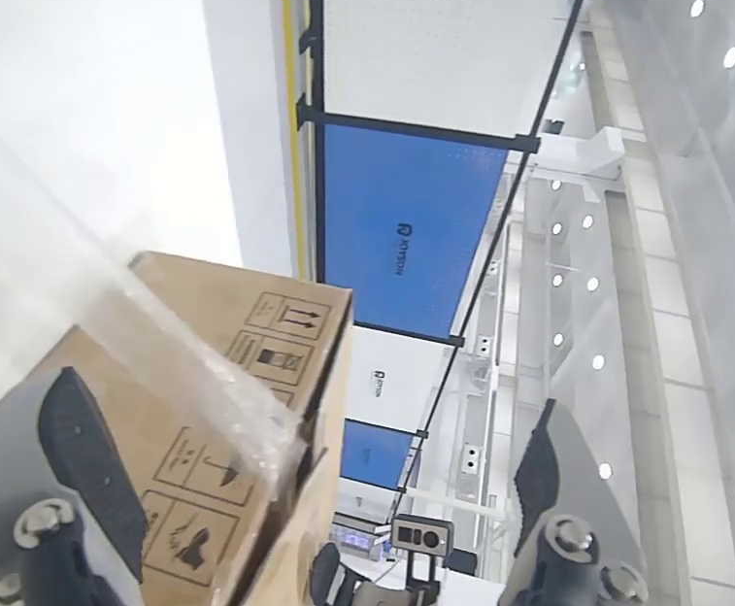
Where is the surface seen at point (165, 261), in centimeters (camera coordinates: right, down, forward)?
(-14.8, -3.2, 33.6)

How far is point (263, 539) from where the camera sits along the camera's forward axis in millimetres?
205

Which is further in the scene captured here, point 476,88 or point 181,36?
point 476,88

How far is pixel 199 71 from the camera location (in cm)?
38.8

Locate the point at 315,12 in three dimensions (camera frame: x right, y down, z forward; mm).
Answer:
(-236, -1265, 2201)

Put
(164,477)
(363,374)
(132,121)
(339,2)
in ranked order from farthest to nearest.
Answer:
(363,374)
(339,2)
(132,121)
(164,477)

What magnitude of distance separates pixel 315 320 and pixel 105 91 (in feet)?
0.62

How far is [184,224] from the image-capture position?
0.41 m

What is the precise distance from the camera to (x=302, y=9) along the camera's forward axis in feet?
7.43

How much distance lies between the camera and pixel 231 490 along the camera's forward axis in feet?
0.68

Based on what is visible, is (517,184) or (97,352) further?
(517,184)

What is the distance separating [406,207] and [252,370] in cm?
261.7

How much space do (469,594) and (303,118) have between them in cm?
641.3

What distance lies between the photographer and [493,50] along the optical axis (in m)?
2.18

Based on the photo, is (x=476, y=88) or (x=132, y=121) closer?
(x=132, y=121)

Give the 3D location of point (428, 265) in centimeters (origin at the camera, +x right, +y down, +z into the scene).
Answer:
(38.2, -22.6, 305.7)

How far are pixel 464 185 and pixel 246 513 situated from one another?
2614 millimetres

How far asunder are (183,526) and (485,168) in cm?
257.9

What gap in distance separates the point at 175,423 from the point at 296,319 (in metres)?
0.10

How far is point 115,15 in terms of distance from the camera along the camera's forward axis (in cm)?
28.0

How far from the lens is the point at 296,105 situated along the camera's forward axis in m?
2.44

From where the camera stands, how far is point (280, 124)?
2.28 metres

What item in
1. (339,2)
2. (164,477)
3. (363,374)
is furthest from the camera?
(363,374)
